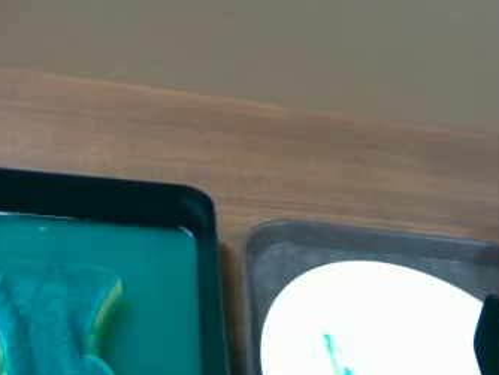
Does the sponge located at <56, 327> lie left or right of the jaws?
The answer is left.
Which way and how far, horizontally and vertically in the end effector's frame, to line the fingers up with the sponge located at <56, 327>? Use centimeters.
Move the gripper 9.1 centimeters to the left and 11.8 centimeters down.
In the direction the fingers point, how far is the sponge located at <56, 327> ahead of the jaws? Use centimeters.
11.1 centimeters from the fingertips.
